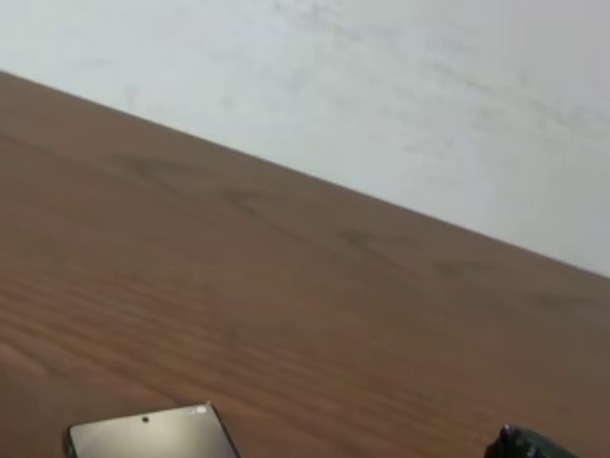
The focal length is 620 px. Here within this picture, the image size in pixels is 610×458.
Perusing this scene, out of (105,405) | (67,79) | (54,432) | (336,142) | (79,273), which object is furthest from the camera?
(336,142)

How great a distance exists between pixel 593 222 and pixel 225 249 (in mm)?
443

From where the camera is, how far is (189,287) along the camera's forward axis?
15.58 inches

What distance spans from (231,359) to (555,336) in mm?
324

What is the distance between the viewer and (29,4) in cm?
52.2

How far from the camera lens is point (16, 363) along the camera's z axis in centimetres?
28.5

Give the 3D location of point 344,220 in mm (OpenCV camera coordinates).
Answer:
(33, -8, 577)

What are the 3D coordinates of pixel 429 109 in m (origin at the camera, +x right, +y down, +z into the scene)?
(0.117, -0.114, 0.618)

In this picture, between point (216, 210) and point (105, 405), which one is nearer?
point (105, 405)

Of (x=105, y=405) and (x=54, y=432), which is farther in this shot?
(x=105, y=405)

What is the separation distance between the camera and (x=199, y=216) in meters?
0.476

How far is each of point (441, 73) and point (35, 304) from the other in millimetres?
430

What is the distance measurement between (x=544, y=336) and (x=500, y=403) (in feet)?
0.434

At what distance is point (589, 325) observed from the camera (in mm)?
605

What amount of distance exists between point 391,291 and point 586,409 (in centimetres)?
16.2

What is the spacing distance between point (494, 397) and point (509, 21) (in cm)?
33.7

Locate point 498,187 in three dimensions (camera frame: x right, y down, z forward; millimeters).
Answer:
(196, -42, 670)

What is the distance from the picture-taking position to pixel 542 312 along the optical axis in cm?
58.6

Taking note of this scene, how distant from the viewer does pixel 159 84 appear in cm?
57.2

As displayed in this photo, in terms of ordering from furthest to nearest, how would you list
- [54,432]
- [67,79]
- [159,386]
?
[67,79]
[159,386]
[54,432]

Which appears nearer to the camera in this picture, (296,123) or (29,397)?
(29,397)

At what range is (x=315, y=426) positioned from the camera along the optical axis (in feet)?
1.120

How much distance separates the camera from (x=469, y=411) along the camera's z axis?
1.360ft
